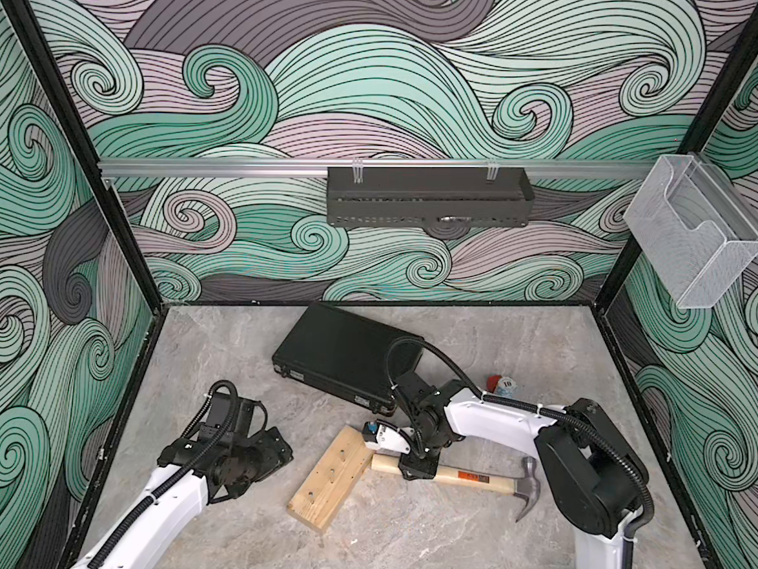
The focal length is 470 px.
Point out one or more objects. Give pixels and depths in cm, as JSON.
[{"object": "black hard case", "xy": [336, 350], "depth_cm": 129.6}]
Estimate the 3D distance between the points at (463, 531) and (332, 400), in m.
0.38
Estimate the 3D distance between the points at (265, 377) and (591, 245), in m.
0.85
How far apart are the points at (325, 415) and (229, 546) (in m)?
0.32
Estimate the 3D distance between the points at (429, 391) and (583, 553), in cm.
31.7
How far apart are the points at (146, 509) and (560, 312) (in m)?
1.07
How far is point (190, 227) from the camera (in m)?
1.10
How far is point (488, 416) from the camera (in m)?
0.62
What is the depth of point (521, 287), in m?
1.24
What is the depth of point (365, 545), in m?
0.84
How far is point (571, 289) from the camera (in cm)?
126.0
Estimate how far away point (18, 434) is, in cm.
78.3
